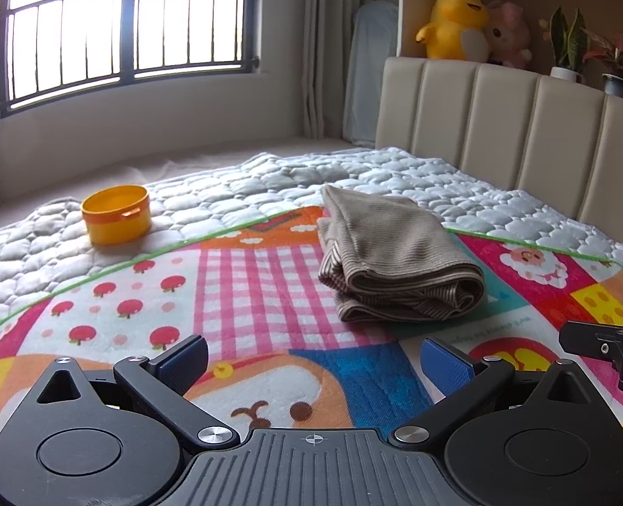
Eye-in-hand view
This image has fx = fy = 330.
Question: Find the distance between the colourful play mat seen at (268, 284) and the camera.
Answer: approx. 366 mm

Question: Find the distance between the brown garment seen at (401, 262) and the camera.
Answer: approx. 316 mm

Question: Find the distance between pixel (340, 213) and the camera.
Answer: approx. 368 mm

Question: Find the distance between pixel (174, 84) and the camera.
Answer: approx. 1303 mm

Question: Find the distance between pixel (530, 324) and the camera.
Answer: approx. 307 mm

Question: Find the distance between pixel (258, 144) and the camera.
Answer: approx. 1542 mm

